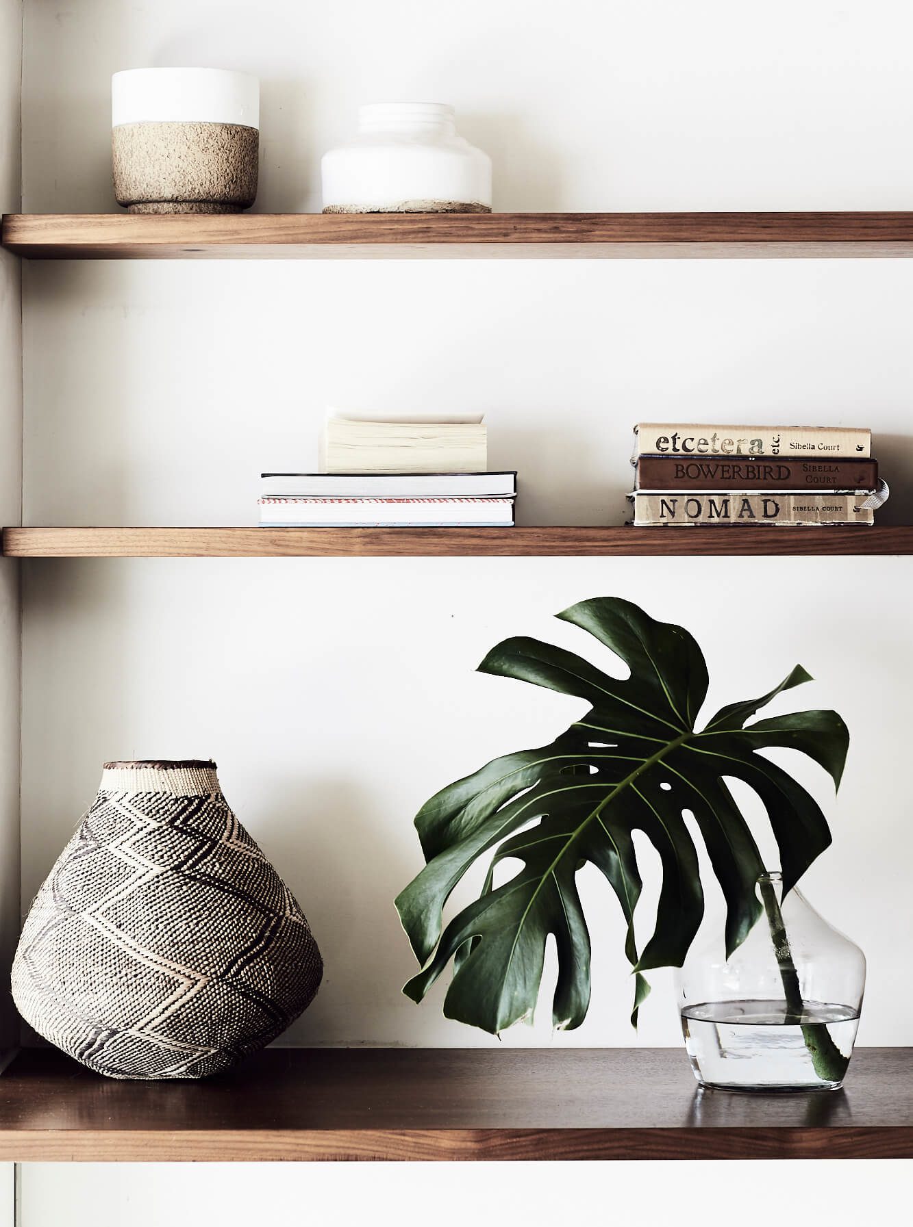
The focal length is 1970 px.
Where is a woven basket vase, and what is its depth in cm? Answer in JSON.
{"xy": [162, 933], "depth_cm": 192.5}
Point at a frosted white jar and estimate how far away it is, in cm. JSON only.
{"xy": [407, 165], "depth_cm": 202.8}
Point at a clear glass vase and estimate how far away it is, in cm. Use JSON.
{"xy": [773, 1001], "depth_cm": 193.1}
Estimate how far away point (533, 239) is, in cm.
202.6
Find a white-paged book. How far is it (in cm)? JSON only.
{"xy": [388, 484], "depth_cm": 201.5}
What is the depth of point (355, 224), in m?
2.019
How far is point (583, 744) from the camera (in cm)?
190.2
